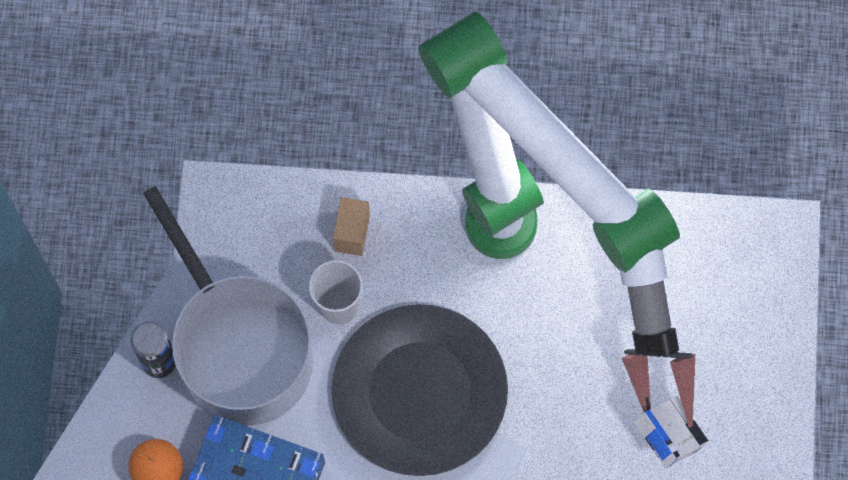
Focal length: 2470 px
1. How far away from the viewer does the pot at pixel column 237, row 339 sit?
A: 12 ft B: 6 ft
A: 12 ft
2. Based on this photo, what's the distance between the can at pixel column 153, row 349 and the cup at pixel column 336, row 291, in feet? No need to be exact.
1 ft
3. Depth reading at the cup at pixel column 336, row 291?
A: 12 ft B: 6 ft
A: 12 ft
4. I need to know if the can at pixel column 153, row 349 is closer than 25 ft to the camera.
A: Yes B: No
A: Yes
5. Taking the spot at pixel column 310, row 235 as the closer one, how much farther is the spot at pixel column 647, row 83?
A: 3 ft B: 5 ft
A: 3 ft
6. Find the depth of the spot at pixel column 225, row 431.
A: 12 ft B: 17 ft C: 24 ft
A: 12 ft
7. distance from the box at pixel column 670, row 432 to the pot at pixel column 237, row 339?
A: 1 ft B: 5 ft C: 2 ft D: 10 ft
C: 2 ft
